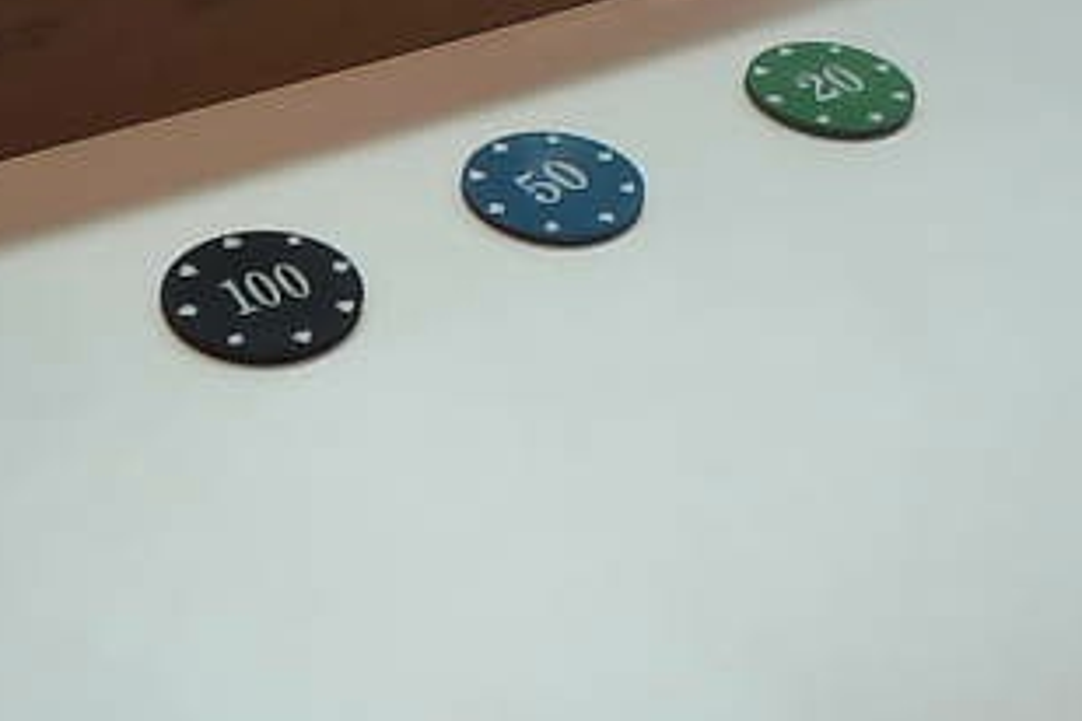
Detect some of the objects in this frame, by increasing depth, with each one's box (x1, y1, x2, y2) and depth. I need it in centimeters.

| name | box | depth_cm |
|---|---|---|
| black poker chip | [161, 231, 364, 364] | 30.1 |
| blue poker chip | [462, 130, 644, 245] | 33.3 |
| green poker chip | [746, 42, 917, 140] | 36.5 |

